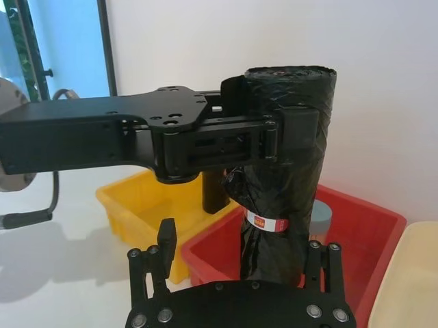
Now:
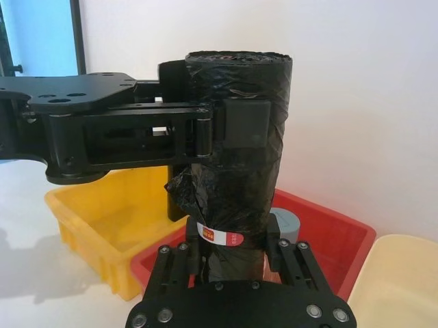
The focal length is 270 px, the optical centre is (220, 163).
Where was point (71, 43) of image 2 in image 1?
[99, 46]
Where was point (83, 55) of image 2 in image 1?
[111, 57]
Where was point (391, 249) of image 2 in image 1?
[422, 235]
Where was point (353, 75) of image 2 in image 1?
[381, 68]
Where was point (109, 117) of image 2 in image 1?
[203, 130]
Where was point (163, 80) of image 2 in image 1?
[224, 93]
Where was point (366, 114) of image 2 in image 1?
[394, 106]
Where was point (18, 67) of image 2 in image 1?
[49, 71]
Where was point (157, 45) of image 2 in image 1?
[184, 46]
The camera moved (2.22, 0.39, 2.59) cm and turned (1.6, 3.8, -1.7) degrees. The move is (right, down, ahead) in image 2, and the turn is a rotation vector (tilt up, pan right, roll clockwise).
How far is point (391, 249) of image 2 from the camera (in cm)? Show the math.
Match in image 1: (422, 235)
Lens distortion: small
Without the rotation = (422, 235) rotated by (-1.6, -3.8, 1.7) degrees = (395, 245)
Disparity in x = 395 - 391 = 4 px, too small to triangulate
Depth ~ 32.9 cm
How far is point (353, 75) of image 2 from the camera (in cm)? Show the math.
Match in image 1: (381, 68)
Lens distortion: small
Without the rotation = (381, 68) rotated by (-1.6, -3.8, 1.7) degrees = (359, 84)
Disparity in y = 84 - 75 = 9 px, too small to triangulate
Depth ~ 36.0 cm
